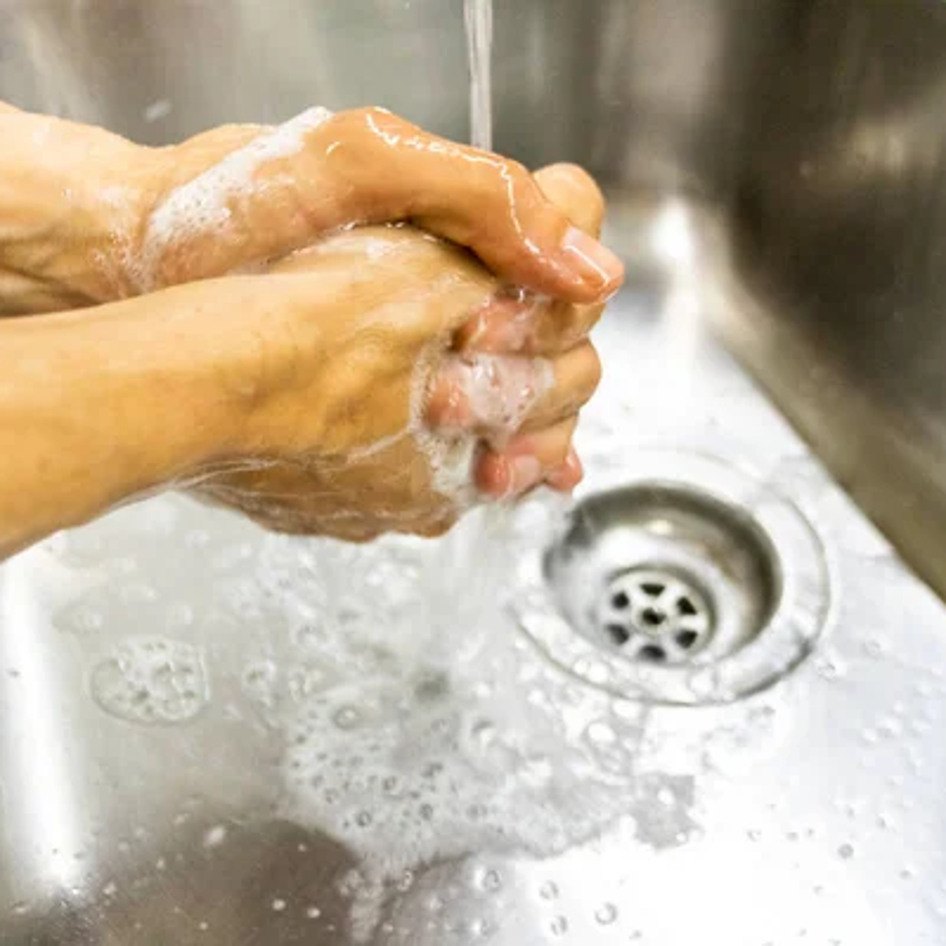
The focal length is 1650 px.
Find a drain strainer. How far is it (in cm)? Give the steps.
Pixel: (677, 582)
Edge pixels: (523, 582), (828, 582)
Size in the image = 828 - 523 = 305 px
Physical size ~ 8.5 cm
Depth = focal length * physical size / size in the image = 1650 * 8.5 / 305 = 46.0 cm
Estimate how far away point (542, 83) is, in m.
0.497
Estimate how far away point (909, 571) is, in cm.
45.2
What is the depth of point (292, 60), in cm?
46.6
